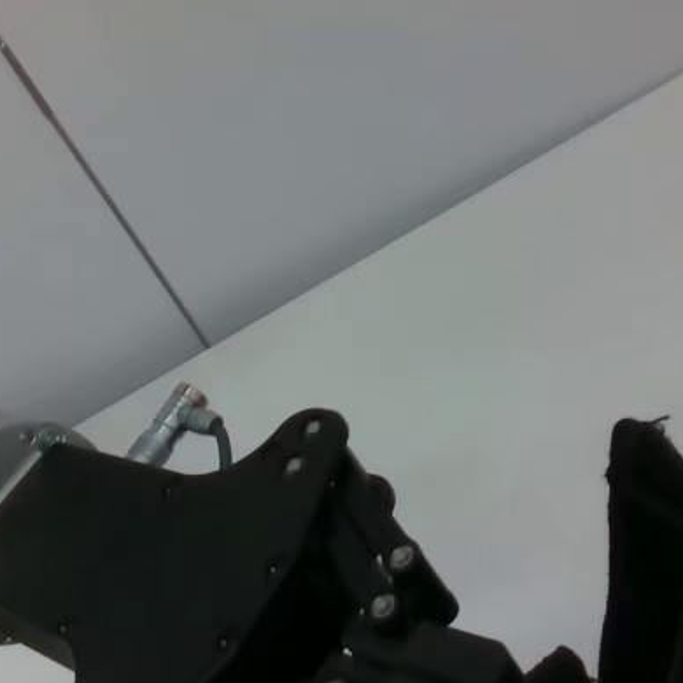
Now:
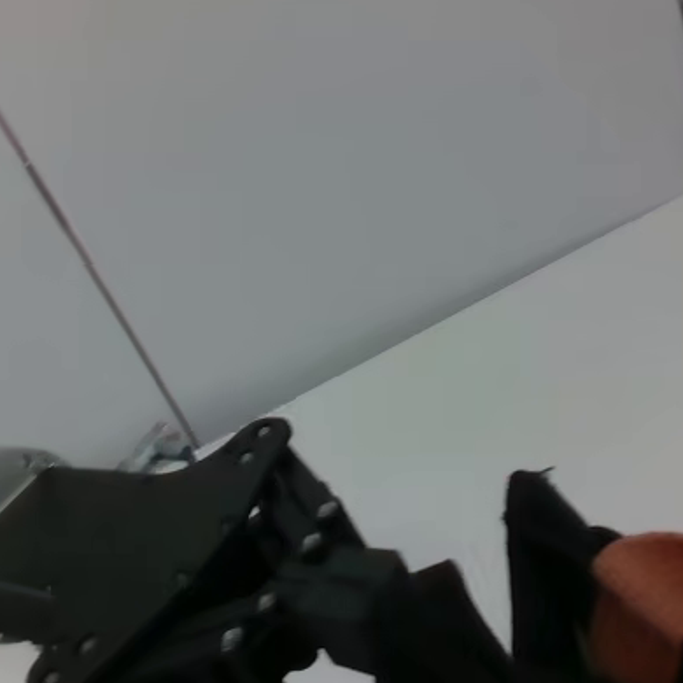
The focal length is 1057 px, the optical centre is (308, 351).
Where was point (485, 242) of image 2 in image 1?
[512, 111]
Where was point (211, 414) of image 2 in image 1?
[221, 313]
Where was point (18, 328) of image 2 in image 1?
[9, 230]
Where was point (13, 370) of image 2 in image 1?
[7, 276]
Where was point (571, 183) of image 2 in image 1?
[606, 40]
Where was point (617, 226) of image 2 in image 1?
[655, 86]
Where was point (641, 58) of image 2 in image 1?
out of view
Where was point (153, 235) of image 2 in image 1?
[149, 121]
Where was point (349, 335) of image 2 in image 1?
[366, 220]
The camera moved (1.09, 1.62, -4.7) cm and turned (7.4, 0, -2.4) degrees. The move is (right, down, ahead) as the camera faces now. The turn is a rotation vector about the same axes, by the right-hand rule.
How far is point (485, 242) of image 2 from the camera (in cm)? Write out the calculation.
In image 1: (512, 111)
Lens distortion: small
Corrected for the turn = (512, 111) rotated by (-7.4, 0, 2.4) degrees = (515, 260)
Disparity in x = 515 - 485 = 30 px
Pixels from centre = 515 - 308 = 207 px
Depth = (focal length * move right - pixels from centre * move ahead) / disparity = (1057 * 1.09 - 207 * (-4.7)) / 30 = (1152.13 - (-972.9)) / 30 = 2125.03 / 30 = 70.8 cm
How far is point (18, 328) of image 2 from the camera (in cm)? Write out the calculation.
In image 1: (9, 230)
Lens distortion: small
Corrected for the turn = (9, 230) rotated by (-7.4, 0, 2.4) degrees = (14, 355)
Disparity in y = 355 - 328 = 27 px
Pixels from centre = 355 - 351 = 4 px
Depth = (focal length * move down - pixels from centre * move ahead) / disparity = (1057 * 1.62 - 4 * (-4.7)) / 27 = (1712.34 - (-18.8)) / 27 = 1731.14 / 27 = 64.1 cm
